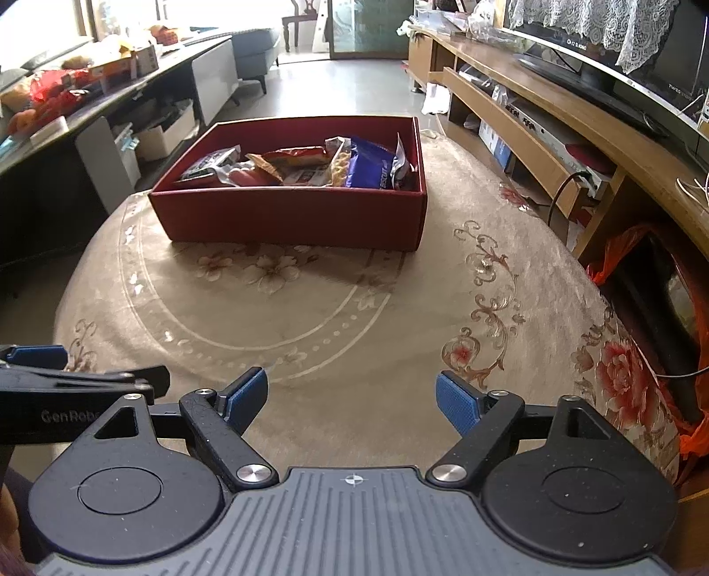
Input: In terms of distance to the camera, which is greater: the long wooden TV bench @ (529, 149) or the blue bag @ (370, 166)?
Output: the long wooden TV bench
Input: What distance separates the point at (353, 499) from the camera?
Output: around 5.0 cm
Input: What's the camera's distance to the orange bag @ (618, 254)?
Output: around 34.8 cm
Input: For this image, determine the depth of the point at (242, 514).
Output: around 4.4 cm
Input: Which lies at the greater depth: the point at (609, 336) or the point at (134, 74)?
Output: the point at (134, 74)
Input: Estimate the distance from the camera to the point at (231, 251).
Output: around 32.2 cm
